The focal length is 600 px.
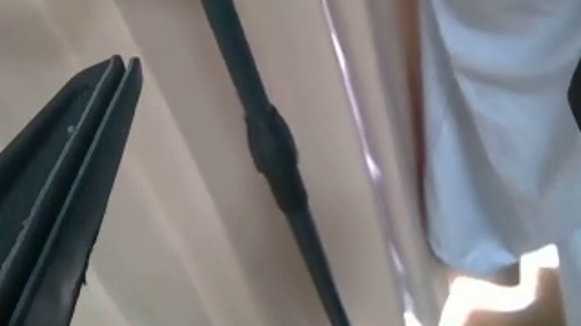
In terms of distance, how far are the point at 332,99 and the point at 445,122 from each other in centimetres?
13.1

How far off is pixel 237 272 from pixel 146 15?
1.240 ft

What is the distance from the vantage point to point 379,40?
24.93 inches

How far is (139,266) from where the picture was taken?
737 millimetres

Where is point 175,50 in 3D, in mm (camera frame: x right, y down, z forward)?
(-113, -113, 579)

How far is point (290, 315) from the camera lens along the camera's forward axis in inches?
34.98

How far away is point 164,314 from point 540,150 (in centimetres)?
51.4

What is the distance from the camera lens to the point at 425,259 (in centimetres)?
88.3

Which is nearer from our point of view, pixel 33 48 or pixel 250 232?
pixel 33 48

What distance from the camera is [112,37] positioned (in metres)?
0.547

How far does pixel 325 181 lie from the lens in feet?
2.447

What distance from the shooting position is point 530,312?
1.054m

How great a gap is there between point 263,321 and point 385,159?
0.310 m

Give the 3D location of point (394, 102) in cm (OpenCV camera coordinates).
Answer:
(12.2, -7.2, 68.9)

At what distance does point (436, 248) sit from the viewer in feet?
2.657

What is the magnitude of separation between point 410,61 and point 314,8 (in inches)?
5.92

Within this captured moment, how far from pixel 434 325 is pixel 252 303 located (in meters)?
0.353

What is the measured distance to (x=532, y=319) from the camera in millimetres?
1047

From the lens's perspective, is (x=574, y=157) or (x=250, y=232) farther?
(x=250, y=232)

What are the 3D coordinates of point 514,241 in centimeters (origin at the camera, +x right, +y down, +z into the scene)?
(28.0, 9.7, 74.2)
